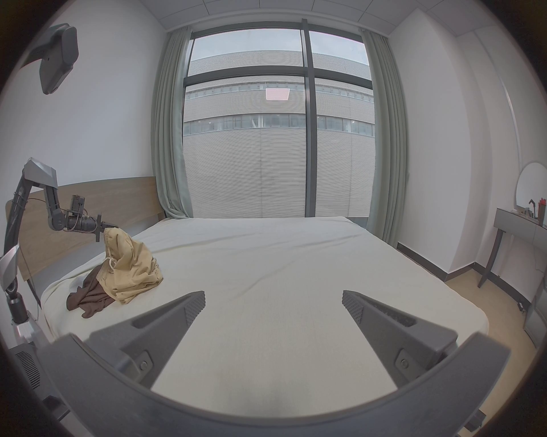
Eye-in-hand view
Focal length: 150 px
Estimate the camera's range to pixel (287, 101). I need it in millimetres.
1291 mm

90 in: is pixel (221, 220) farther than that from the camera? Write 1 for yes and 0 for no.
0

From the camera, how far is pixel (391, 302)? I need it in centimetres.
38.3 cm

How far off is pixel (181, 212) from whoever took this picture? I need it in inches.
56.1 in

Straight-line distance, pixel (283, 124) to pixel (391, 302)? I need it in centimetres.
162.1 cm

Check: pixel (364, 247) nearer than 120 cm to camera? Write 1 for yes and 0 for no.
1

